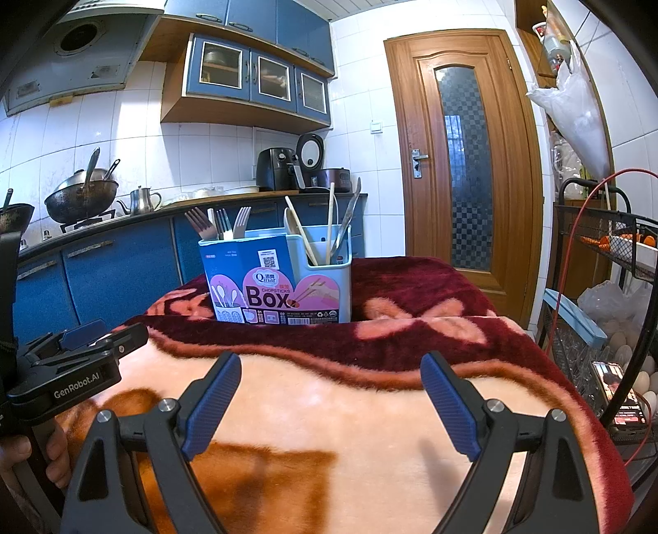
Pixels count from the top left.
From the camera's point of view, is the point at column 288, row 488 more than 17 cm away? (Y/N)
N
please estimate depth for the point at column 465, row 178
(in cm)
119.1 cm
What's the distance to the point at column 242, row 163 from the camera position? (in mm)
1368 mm
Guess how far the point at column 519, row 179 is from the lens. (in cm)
100.7 cm
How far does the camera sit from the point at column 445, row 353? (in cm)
21.0 cm
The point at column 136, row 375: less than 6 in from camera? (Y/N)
N
